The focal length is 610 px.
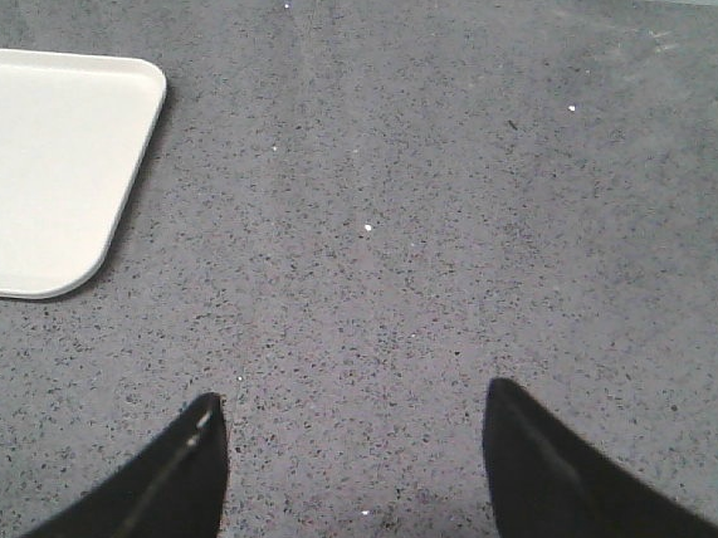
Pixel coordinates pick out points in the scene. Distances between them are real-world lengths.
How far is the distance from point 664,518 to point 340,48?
0.50 meters

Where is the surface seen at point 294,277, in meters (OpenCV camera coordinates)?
(-0.039, 0.005, 0.378)

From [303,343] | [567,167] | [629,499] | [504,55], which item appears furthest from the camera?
[504,55]

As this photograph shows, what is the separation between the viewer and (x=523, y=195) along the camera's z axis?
1.387 feet

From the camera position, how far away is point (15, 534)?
28.7 centimetres

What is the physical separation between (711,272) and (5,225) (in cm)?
44.4

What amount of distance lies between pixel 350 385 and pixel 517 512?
0.788 feet

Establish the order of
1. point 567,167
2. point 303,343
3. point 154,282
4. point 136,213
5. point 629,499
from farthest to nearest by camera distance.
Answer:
1. point 567,167
2. point 136,213
3. point 154,282
4. point 303,343
5. point 629,499

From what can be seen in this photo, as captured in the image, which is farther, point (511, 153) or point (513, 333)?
point (511, 153)

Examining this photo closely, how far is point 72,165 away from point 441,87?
28.2 centimetres

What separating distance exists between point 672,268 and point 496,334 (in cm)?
12.7

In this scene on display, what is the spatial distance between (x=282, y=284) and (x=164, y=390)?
9.1 centimetres

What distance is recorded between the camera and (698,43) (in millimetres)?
537

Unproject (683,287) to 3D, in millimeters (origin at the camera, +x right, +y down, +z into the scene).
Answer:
(198, 11, 379)

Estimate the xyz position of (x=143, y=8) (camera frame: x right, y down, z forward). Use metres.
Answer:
(-0.191, -0.232, 0.551)

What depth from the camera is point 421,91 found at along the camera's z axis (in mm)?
490

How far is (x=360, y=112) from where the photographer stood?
472mm

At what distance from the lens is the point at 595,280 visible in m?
0.38

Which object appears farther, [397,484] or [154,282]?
[154,282]

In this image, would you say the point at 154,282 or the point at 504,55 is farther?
the point at 504,55

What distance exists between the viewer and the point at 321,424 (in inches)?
12.68

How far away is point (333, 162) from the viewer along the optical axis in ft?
1.44

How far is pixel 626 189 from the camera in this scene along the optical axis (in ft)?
1.40
